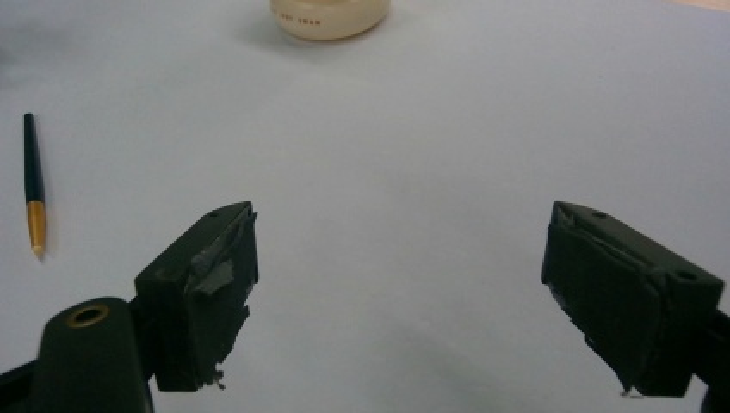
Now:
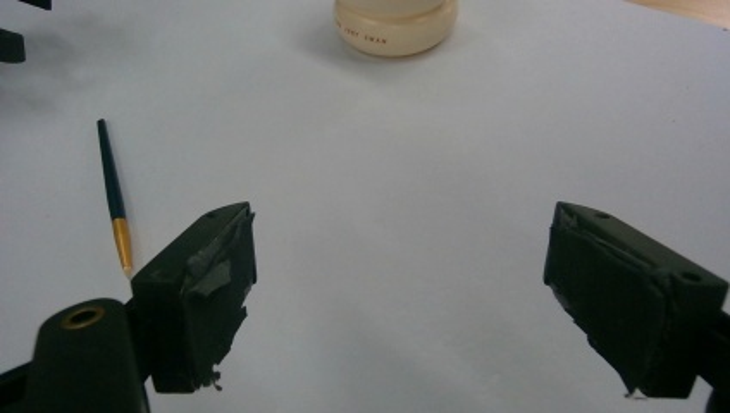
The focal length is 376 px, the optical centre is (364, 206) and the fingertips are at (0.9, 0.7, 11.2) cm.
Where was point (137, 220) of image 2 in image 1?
[56, 203]
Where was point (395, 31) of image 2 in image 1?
[329, 13]
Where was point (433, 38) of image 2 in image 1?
[368, 19]
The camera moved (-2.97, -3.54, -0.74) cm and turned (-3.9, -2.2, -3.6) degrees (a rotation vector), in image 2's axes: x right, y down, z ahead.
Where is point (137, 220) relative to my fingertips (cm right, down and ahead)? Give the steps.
Same point in image 1: (56, 203)
Lens distortion: small
With the camera's turn undone = (56, 203) rotated by (3.9, 2.2, 3.6) degrees = (80, 159)
Parallax in y = 159 − 220 = -61 px
Pixels from centre = 159 − 206 = -47 px
Depth = (focal length × move down − pixels from centre × move ahead) ÷ parallax = (376 × (-3.54) − (-47) × (-0.74)) ÷ (-61) = (-1331.04 − 34.78) ÷ (-61) = -1365.82 ÷ (-61) = 22.4 cm
Right of the camera ≈ -13.7 cm
Down from the camera ≈ 0.9 cm
Offset = (right, down, depth) − fingertips = (-13.7, 0.9, 22.4) − (0.9, 0.7, 11.2) = (-14.6, 0.2, 11.2) cm
If I closed now, would that point be between the fingertips? no
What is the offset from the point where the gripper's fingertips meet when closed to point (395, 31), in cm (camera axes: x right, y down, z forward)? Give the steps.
Same point in image 1: (329, 13)
Lens distortion: small
With the camera's turn undone = (329, 13) rotated by (3.9, 2.2, 3.6) degrees = (356, -22)
Parallax in y = -22 − 31 = -53 px
Pixels from centre = -22 − 206 = -228 px
Depth = (focal length × move down − pixels from centre × move ahead) ÷ parallax = (376 × (-3.54) − (-228) × (-0.74)) ÷ (-53) = (-1331.04 − 168.72) ÷ (-53) = -1499.76 ÷ (-53) = 28.3 cm
Right of the camera = (x − centre x) × depth ÷ focal length = (395 − 364) × 28.3 ÷ 376 = 2.3 cm
Down from the camera = (y − centre y) × depth ÷ focal length = (31 − 206) × 28.3 ÷ 376 = -13.2 cm
Offset = (right, down, depth) − fingertips = (2.3, -13.2, 28.3) − (0.9, 0.7, 11.2) = (1.4, -13.9, 17.1) cm
If I closed now, would that point be between the fingertips? no
